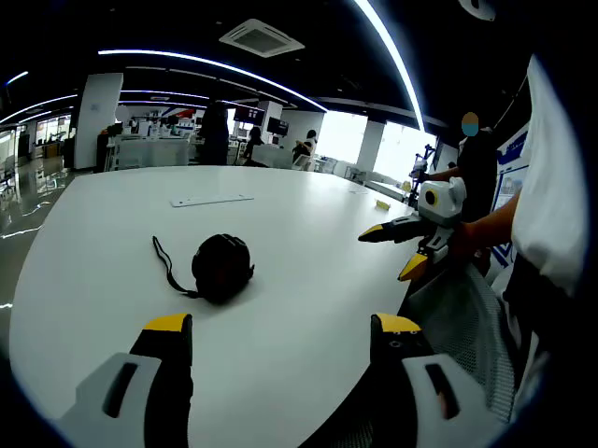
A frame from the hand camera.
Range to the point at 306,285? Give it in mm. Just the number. 337
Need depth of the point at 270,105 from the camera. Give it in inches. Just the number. 236.3
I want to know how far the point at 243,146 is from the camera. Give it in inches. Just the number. 144.1
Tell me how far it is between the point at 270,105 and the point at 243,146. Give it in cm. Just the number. 358.4
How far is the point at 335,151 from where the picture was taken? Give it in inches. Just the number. 238.0
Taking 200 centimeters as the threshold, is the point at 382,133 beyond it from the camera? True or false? true
